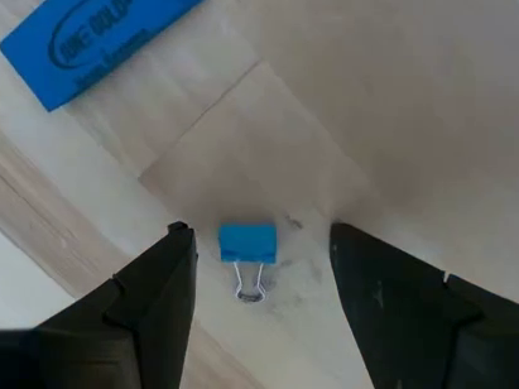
To drag a selection box from the center of the small blue binder clip seen at (x=248, y=245) to the center of the eraser seen at (x=106, y=20) in top-origin pixel coordinates, would the y displacement be negative or positive?
A. negative
B. positive
A
Of the small blue binder clip seen at (x=248, y=245) and the eraser seen at (x=106, y=20), how many sit further right in the photo than the eraser seen at (x=106, y=20): one or none?
A. one
B. none
A
Starting your eye at the eraser seen at (x=106, y=20) in the image and moving it to the small blue binder clip seen at (x=248, y=245), does your gaze move left or right?
A. right
B. left
A
If a loop walks image rows from top to bottom, which of the eraser seen at (x=106, y=20) or the small blue binder clip seen at (x=248, y=245) does it hit first?
A. the eraser
B. the small blue binder clip
A
